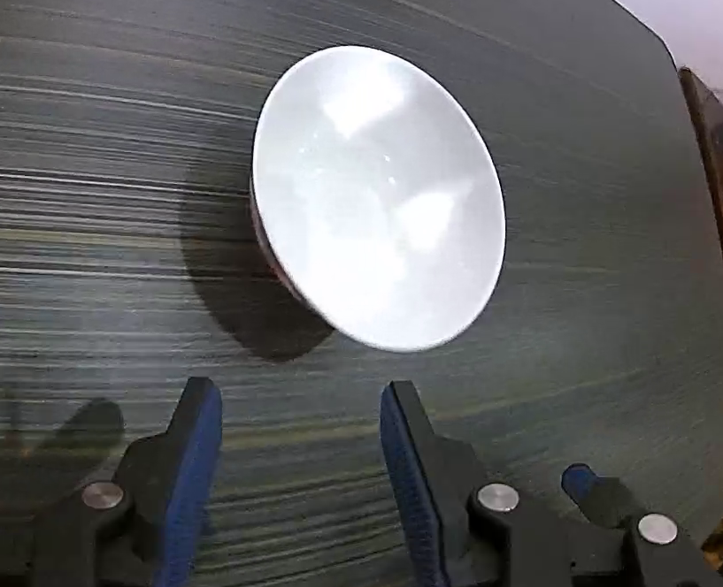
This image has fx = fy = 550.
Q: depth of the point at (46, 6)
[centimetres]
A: 17.0
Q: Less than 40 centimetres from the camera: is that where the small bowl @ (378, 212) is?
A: yes
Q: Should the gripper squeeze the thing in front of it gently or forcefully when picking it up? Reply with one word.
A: Gently
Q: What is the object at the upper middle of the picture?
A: A bowl with a white interior
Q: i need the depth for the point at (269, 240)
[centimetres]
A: 16.0
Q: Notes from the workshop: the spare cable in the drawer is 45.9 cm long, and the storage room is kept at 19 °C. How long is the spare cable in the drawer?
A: The spare cable is 45.9 cm long.
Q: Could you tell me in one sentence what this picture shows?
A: A white-lined bowl sits on a dark, streaky wood-grain surface, with the dark and blue fingers of a gripper reaching in from the bottom.
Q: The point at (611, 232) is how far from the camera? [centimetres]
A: 38.4
